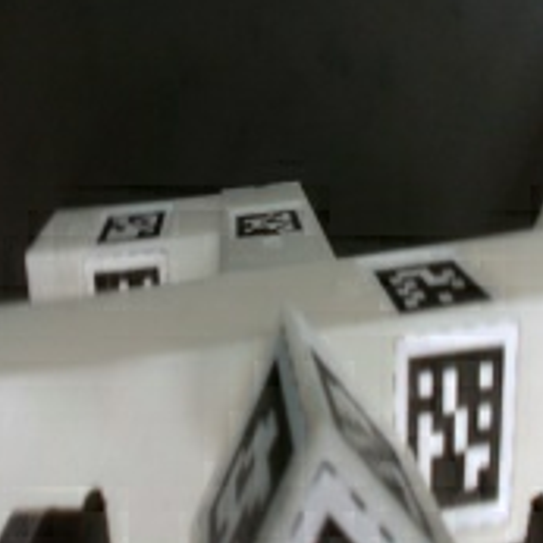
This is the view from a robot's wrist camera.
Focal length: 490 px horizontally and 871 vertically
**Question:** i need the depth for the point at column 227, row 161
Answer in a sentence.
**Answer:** The depth of the point at column 227, row 161 is 18.5 centimeters.

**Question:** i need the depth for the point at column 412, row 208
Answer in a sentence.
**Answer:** The depth of the point at column 412, row 208 is 19.4 centimeters.

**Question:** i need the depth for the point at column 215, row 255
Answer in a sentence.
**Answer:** The depth of the point at column 215, row 255 is 16.0 centimeters.

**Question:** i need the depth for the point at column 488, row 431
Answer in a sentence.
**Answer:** The depth of the point at column 488, row 431 is 10.3 centimeters.

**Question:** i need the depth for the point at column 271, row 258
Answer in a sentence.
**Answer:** The depth of the point at column 271, row 258 is 13.3 centimeters.

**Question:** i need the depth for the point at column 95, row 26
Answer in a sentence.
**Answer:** The depth of the point at column 95, row 26 is 17.5 centimeters.

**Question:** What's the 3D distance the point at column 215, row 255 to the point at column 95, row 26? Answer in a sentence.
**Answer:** The segment joining the point at column 215, row 255 and the point at column 95, row 26 has a length of 6.4 centimeters.

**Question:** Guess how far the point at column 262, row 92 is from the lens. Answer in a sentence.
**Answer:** The depth of the point at column 262, row 92 is 18.2 centimeters.

